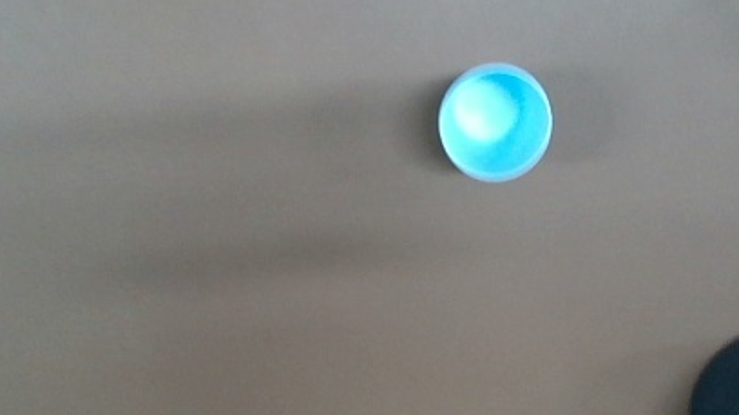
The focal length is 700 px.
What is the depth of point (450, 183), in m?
0.572
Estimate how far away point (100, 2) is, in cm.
53.1
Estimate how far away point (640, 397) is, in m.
0.629
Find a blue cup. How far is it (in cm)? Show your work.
Position in the image: (495, 120)
Endpoints: (495, 64), (495, 182)
Span in the image = 182 - 64 = 118 px
True span ≈ 8.6 cm
Distance = focal length · true span / span in the image = 700 · 8.6 / 118 = 51.0 cm
